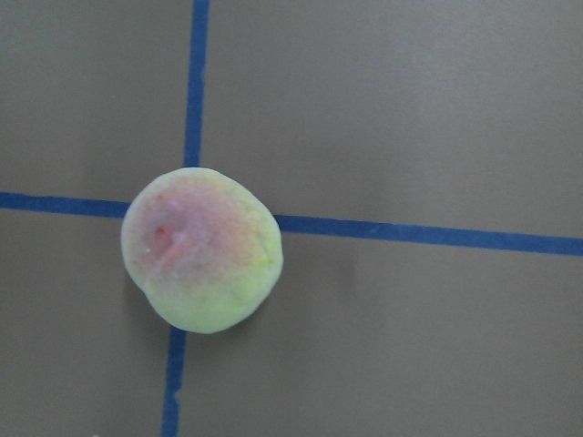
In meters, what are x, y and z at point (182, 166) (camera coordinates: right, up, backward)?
(-0.065, 0.030, -0.251)

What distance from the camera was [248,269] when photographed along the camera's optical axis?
183mm

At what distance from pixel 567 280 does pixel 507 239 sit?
4.0 centimetres

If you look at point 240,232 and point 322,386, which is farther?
point 322,386

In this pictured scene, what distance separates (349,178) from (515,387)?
150 mm

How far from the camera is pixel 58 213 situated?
0.254 metres

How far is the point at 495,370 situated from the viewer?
0.236m

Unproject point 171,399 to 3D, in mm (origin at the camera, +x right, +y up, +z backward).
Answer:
(-69, -105, -242)

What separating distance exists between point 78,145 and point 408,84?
0.661 ft

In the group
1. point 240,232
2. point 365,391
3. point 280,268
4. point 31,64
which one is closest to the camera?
point 240,232

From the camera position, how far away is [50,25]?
0.856 ft

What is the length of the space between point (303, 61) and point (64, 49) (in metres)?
0.149

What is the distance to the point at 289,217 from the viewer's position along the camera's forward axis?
0.246 meters

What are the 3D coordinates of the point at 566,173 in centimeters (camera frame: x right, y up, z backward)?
(15.7, 2.5, -23.9)

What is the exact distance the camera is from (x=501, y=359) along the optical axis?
23.6cm

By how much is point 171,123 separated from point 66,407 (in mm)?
178

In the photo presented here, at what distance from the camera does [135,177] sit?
0.253 m

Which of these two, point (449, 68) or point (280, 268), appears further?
point (449, 68)

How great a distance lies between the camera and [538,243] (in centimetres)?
23.8

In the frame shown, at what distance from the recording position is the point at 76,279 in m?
0.250

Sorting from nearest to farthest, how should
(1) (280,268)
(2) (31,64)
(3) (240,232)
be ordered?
1. (3) (240,232)
2. (1) (280,268)
3. (2) (31,64)

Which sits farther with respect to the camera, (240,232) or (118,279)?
(118,279)

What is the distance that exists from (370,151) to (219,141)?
9.0cm
